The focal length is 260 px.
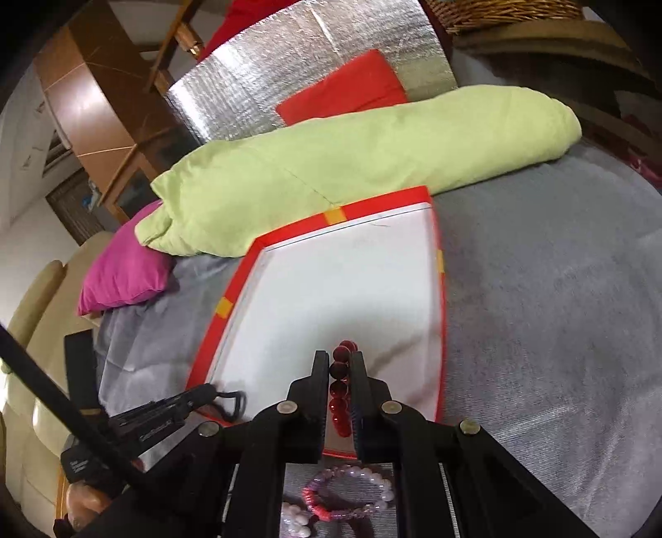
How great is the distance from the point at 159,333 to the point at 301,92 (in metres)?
0.832

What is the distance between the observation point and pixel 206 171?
1.288ft

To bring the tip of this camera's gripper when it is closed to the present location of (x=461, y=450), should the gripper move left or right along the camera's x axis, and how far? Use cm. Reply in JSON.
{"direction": "right", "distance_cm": 3.8}

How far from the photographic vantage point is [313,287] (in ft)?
0.918

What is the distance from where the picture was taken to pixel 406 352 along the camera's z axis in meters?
0.179

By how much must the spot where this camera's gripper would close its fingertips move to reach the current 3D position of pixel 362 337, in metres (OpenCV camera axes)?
(0.021, 0.001, 0.078)

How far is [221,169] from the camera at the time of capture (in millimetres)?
370

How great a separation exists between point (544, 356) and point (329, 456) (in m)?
0.166

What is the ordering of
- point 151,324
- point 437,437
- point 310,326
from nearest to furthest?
point 437,437
point 310,326
point 151,324

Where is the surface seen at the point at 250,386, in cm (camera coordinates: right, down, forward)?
(-8.3, 9.3, 22.9)

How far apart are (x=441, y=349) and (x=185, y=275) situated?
1.895 feet

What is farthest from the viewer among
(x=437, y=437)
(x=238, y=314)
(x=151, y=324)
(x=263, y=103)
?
(x=263, y=103)

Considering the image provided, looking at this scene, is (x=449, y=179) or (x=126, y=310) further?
(x=126, y=310)

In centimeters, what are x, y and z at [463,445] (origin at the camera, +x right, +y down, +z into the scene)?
(4.0, 4.8, 6.1)

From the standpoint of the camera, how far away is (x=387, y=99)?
588mm

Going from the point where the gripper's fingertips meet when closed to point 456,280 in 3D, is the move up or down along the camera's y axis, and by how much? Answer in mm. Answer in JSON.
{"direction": "up", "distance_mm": 47}

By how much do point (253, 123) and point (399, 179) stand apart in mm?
787

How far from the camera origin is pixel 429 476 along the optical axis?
0.050m

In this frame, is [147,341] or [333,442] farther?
[147,341]

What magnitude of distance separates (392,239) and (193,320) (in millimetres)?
341

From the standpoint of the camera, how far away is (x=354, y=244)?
11.64 inches

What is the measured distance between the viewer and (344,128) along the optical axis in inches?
12.21

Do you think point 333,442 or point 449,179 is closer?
point 333,442

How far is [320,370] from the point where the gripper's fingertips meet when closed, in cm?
2.5

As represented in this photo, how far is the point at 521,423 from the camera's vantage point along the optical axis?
109 mm

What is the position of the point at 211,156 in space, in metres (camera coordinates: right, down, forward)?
(-0.279, -0.305, 0.464)

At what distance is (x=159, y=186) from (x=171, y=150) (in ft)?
1.811
